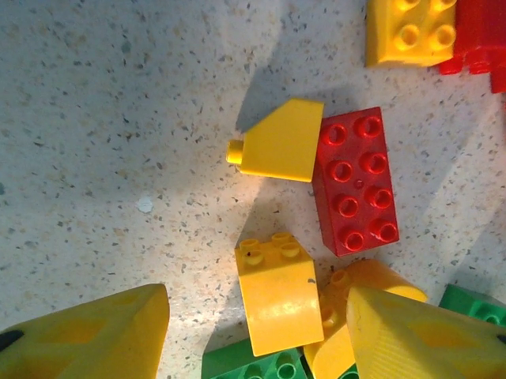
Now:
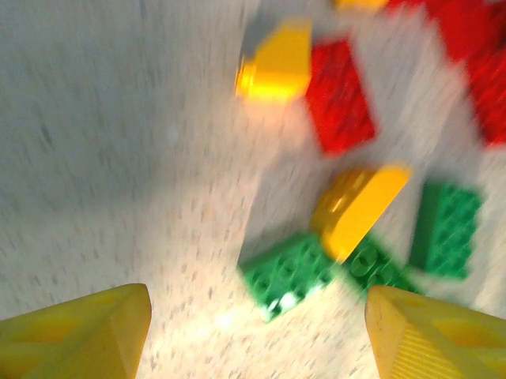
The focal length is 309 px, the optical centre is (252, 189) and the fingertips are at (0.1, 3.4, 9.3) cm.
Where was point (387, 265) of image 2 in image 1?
out of view
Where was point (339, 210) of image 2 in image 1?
[330, 327]
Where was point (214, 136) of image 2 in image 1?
[195, 208]
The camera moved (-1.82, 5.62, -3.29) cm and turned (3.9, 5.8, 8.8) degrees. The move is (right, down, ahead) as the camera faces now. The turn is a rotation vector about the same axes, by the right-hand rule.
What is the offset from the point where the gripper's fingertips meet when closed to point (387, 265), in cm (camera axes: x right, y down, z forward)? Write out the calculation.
In image 1: out of view, so can't triangulate
Depth ≈ 18.7 cm
Right of the camera = (x - centre x) · depth / focal length = (387 - 252) · 18.7 / 309 = 8.2 cm
Down from the camera = (y - centre y) · depth / focal length = (265 - 189) · 18.7 / 309 = 4.6 cm
Offset = (right, down, depth) - fingertips = (8.2, 4.6, 18.7) - (0.1, 3.4, 9.3) = (8.1, 1.2, 9.4) cm
Would the fingertips close on that exact spot? no
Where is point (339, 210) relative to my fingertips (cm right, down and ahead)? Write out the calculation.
In image 1: (330, 327)
Lens distortion: small
Without the rotation = (330, 327) rotated by (-3.9, -5.8, -8.8) degrees = (321, 338)
Shift in y = 338 - 210 = 128 px
Pixels from centre = 338 - 189 = 149 px
Depth = (focal length · move down - pixels from centre · move ahead) / shift = (309 · 5.62 - 149 · (-3.29)) / 128 = (1736.58 - (-490.21)) / 128 = 2226.79 / 128 = 17.4 cm
Right of the camera = (x - centre x) · depth / focal length = (339 - 252) · 17.4 / 309 = 4.9 cm
Down from the camera = (y - centre y) · depth / focal length = (210 - 189) · 17.4 / 309 = 1.2 cm
Offset = (right, down, depth) - fingertips = (4.9, 1.2, 17.4) - (0.1, 3.4, 9.3) = (4.8, -2.2, 8.1) cm
Would the fingertips close on that exact spot? no
